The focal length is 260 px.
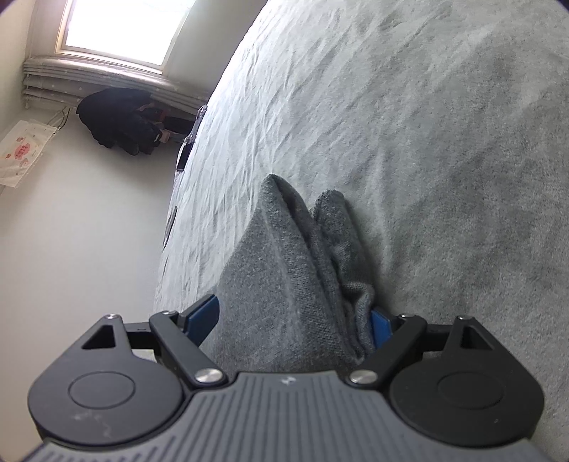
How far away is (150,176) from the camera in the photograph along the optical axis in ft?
7.208

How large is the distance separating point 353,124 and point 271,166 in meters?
0.157

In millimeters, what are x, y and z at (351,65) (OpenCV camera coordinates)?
(71, -187, 240)

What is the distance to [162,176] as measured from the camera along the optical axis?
7.455ft

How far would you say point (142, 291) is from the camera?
1688mm

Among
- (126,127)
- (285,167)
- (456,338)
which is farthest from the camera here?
(126,127)

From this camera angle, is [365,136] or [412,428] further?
[365,136]

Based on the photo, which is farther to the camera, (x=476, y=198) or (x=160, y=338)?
(x=476, y=198)

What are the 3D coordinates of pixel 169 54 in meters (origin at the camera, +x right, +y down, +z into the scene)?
(-1.096, -1.699, 1.864)

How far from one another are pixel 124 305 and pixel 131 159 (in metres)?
1.407

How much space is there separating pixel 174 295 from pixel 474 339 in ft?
2.744

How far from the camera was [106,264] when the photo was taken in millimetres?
1617

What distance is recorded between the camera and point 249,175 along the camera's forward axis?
0.420 m

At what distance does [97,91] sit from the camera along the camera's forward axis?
6.056ft

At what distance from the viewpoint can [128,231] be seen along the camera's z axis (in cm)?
183.7

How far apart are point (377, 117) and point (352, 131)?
0.101 feet

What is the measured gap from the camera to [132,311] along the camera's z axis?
1.576 m
